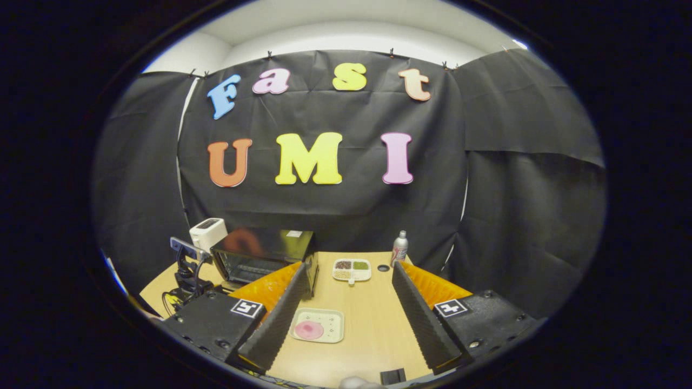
(1) How far is pixel (x=251, y=145) from where the picture was taken?
(A) 79.0 cm
(B) 44.3 cm
Solution: A
(2) How far is the bottle at (x=399, y=247) from where the picture was taken?
(A) 17.7 cm
(B) 68.5 cm
(C) 135.0 cm
(D) 34.8 cm
Solution: B
(3) How far is the divided dish at (x=352, y=270) from where the picture was taken?
(A) 67.6 cm
(B) 128.8 cm
Solution: A
(4) How far is the food tray at (x=318, y=325) from where the picture was taken?
(A) 58.6 cm
(B) 24.1 cm
(C) 15.5 cm
(D) 37.6 cm
Solution: D
(5) How far is pixel (x=422, y=213) from where the picture was taken?
(A) 23.8 cm
(B) 47.2 cm
(C) 93.6 cm
Solution: C
(6) How far is the oven at (x=265, y=254) from where the picture was taken?
(A) 6.9 cm
(B) 13.0 cm
(C) 24.6 cm
(D) 46.6 cm
Solution: D
